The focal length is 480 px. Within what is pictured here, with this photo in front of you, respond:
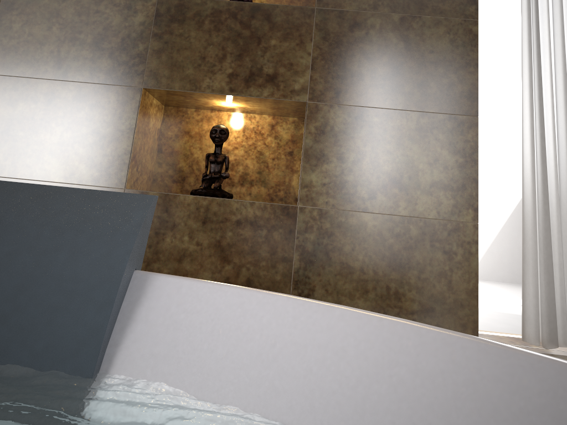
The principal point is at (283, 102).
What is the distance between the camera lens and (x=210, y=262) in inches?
61.1

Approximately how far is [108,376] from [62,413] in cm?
13

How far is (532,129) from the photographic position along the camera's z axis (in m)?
1.57

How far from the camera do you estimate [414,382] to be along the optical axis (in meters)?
0.51

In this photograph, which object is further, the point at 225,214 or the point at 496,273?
the point at 496,273

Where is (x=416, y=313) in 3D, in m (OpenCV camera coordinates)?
(0.42, 0.66, 1.50)

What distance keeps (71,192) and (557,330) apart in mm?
1409

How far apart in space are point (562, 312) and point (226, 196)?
3.59ft

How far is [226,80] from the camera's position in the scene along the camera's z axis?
5.56 ft

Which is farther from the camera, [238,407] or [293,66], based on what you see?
[293,66]

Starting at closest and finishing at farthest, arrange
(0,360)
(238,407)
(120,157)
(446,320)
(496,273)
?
(238,407), (0,360), (446,320), (120,157), (496,273)

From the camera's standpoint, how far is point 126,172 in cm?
163

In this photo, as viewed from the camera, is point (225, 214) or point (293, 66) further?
point (293, 66)

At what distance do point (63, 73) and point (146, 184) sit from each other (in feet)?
1.67

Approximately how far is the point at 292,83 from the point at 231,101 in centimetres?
25

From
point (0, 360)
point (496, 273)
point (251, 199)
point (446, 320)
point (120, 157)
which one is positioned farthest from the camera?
point (496, 273)

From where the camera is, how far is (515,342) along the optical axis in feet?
4.96

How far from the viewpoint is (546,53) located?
64.8 inches

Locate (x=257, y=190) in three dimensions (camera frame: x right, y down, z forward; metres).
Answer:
(-0.10, 0.35, 1.88)

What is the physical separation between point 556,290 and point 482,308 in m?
1.01

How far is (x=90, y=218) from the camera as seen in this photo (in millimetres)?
801

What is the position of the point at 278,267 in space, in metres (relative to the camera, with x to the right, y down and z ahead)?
(-0.02, 0.53, 1.54)

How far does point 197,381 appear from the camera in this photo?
2.02ft
